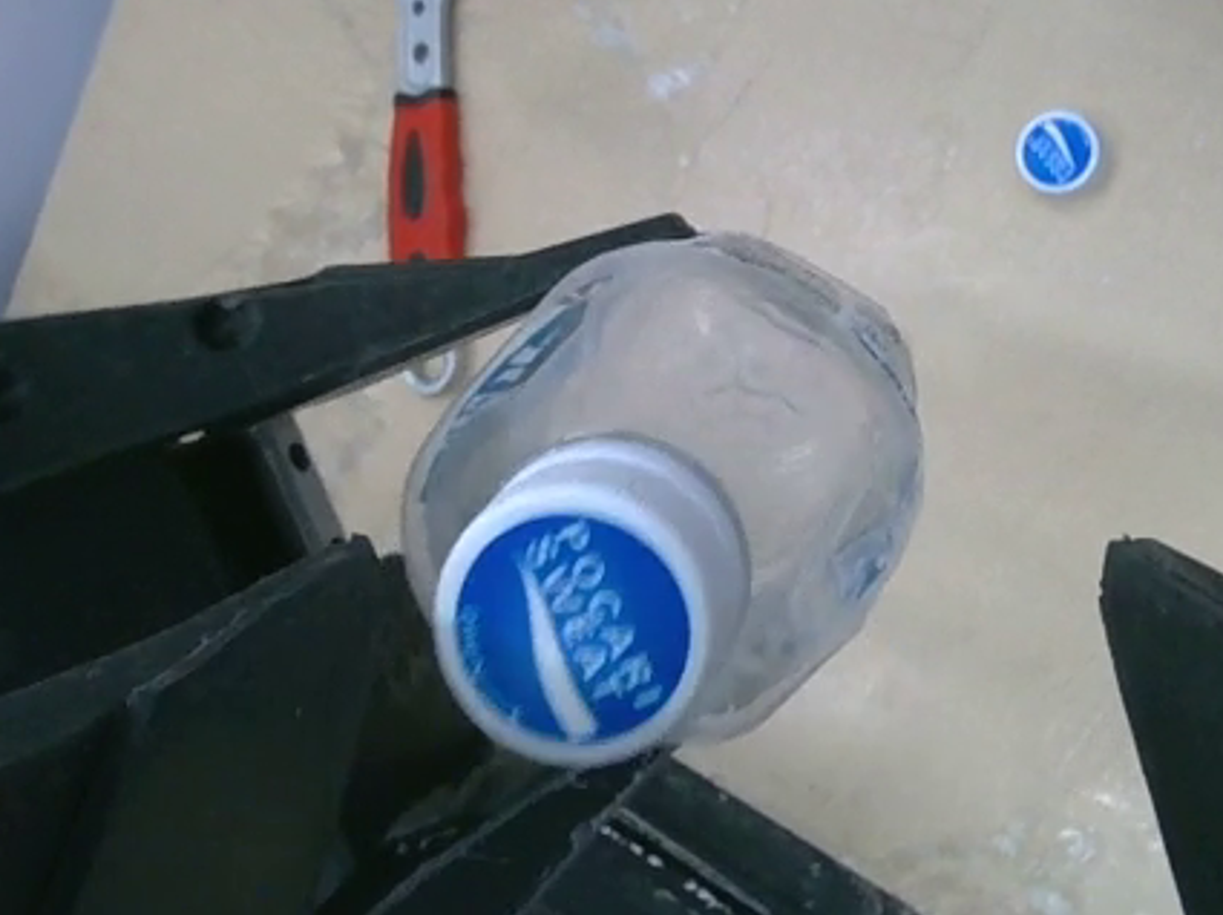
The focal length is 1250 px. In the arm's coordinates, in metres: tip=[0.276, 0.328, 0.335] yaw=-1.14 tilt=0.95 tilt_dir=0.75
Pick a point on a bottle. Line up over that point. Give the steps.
Bottle: at (660, 510)
Spot straight below the gripper: (741, 581)
Offset right in the image ≈ 0.002 m
Offset up in the image ≈ 0.009 m
Image right, in the arm's axes = (cos(yaw), sin(yaw)) = (cos(-1.14), sin(-1.14)) = (0.418, -0.909)
Image up, in the arm's axes = (-sin(yaw), cos(yaw)) = (0.909, 0.418)
Move = offset right × image right + offset up × image up = 0.002 × (0.418, -0.909) + 0.009 × (0.909, 0.418) = (0.009, 0.002) m
Target = tip + move = (0.276, 0.328) + (0.009, 0.002) = (0.285, 0.330) m
Length of the move = √(0.009² + 0.002²) = 0.009 m
Already lined up (within 0.02 m)? 0.009 < 0.02, so yes
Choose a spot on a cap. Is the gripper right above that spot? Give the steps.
Cap: at (591, 588)
Spot straight below the gripper: (741, 581)
Offset right in the image ≈ -0.004 m
Offset up in the image ≈ 0.002 m
Image right, in the arm's axes = (cos(yaw), sin(yaw)) = (cos(-1.14), sin(-1.14)) = (0.418, -0.909)
Image up, in the arm's axes = (-sin(yaw), cos(yaw)) = (0.909, 0.418)
Move = offset right × image right + offset up × image up = -0.004 × (0.418, -0.909) + 0.002 × (0.909, 0.418) = (0.000, 0.004) m
Target = tip + move = (0.276, 0.328) + (0.000, 0.004) = (0.276, 0.332) m
Length of the move = √(0.000² + 0.004²) = 0.004 m
Lined up (within 0.02 m)? 0.004 < 0.02, so yes
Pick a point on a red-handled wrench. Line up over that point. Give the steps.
Red-handled wrench: at (430, 171)
Spot straight below the gripper: (741, 581)
Offset right in the image ≈ -0.280 m
Offset up in the image ≈ 0.141 m
Image right, in the arm's axes = (cos(yaw), sin(yaw)) = (cos(-1.14), sin(-1.14)) = (0.418, -0.909)
Image up, in the arm's axes = (-sin(yaw), cos(yaw)) = (0.909, 0.418)
Move = offset right × image right + offset up × image up = -0.280 × (0.418, -0.909) + 0.141 × (0.909, 0.418) = (0.011, 0.313) m
Target = tip + move = (0.276, 0.328) + (0.011, 0.313) = (0.287, 0.641) m
Length of the move = √(0.011² + 0.313²) = 0.313 m
Already lined up (within 0.02 m)? 0.313 ≥ 0.02, so no
